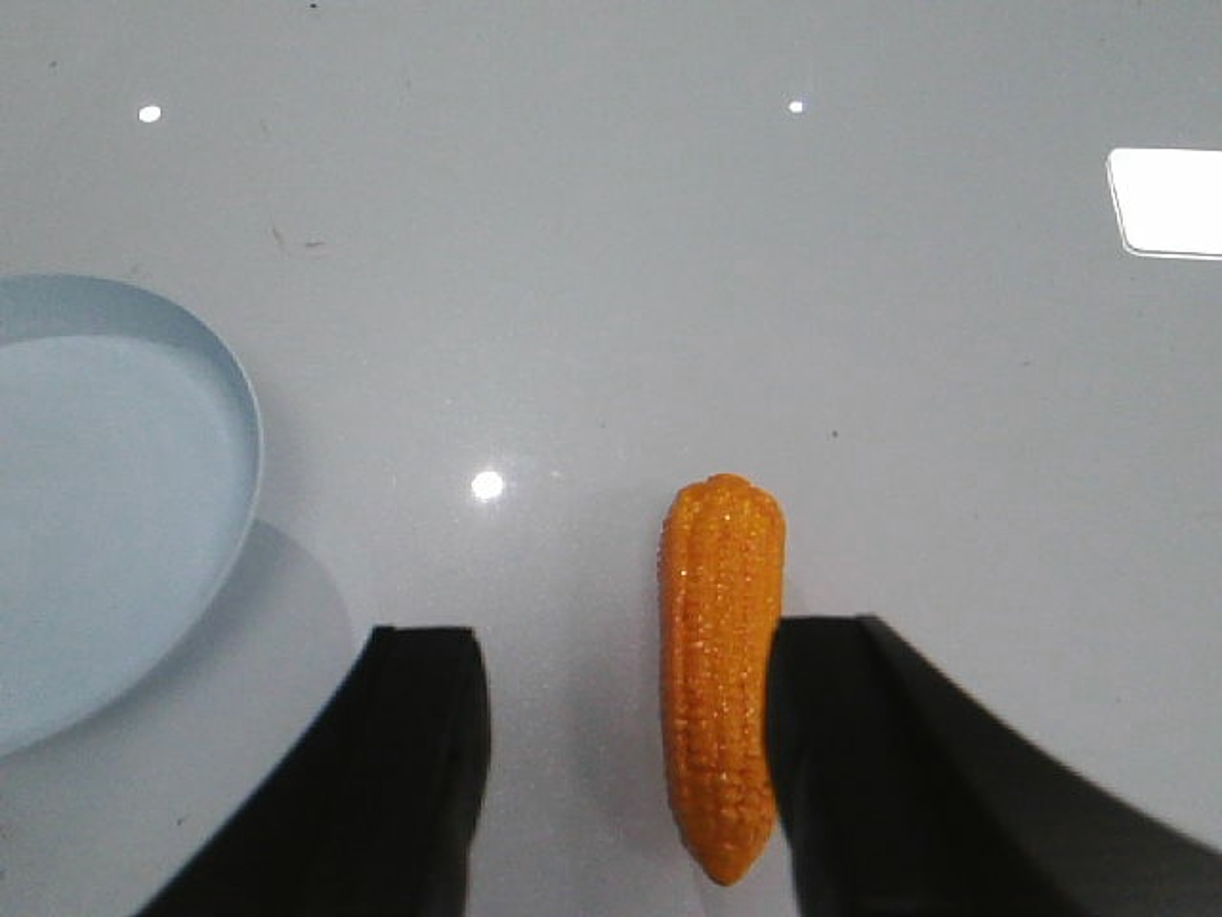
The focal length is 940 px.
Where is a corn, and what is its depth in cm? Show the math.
Position in the image: (722, 533)
Endpoints: (710, 877), (724, 474)
Size in the image = sqrt((724 - 710)^2 + (877 - 474)^2) = 403 px
Actual size ≈ 13.4 cm
Depth = focal length * actual size / size in the image = 940 * 13.4 / 403 = 31.3 cm
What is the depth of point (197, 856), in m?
0.078
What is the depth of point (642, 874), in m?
0.313
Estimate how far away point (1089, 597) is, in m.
0.355
